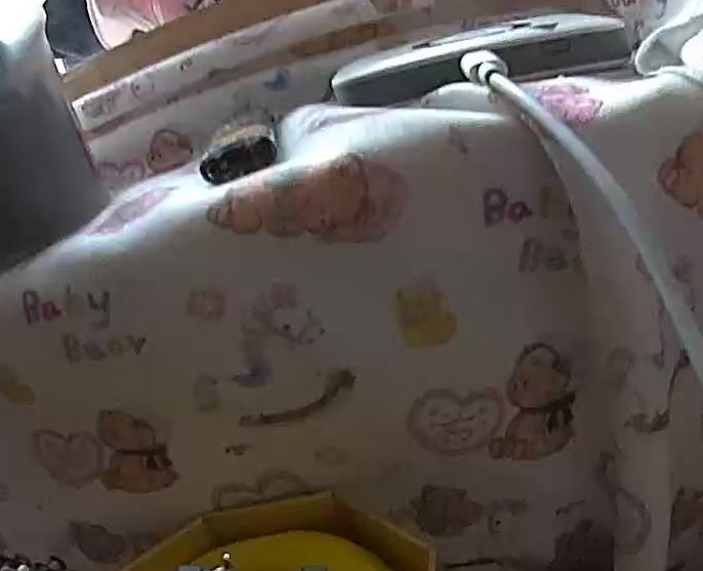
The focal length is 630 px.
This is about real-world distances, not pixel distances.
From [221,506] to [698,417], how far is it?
0.161 m

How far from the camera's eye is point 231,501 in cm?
19.7

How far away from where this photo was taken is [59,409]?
182mm

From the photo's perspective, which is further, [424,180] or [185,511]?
[185,511]

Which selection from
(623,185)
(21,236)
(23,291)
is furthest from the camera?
(21,236)

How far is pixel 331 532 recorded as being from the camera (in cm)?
19.1

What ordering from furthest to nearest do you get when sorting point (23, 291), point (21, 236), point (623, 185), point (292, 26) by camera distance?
point (292, 26)
point (21, 236)
point (23, 291)
point (623, 185)

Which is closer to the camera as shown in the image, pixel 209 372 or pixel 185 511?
pixel 209 372

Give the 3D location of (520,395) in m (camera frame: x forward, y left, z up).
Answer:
(0.174, -0.049, -0.029)

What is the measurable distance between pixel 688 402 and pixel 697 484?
0.122 ft

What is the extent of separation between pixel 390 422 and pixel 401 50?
0.404 feet

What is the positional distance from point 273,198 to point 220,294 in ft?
0.094

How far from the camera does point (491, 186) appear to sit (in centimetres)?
15.2

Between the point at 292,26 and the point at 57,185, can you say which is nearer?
the point at 57,185

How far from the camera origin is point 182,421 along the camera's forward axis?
182 millimetres

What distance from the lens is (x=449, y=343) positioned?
16.7 cm

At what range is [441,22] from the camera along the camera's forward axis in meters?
0.238

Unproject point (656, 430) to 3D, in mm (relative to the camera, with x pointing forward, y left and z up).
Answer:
(151, -82, -34)

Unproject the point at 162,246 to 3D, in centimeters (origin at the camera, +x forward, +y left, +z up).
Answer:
(15.9, 4.8, 1.1)

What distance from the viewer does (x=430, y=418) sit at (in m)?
0.174

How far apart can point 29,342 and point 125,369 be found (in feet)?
0.104

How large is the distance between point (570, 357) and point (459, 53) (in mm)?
92

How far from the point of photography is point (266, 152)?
174mm
